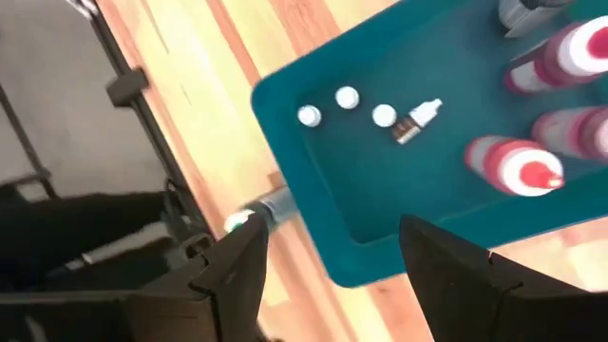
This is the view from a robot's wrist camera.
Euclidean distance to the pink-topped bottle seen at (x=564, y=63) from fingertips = 17 cm
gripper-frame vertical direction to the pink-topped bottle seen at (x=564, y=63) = up
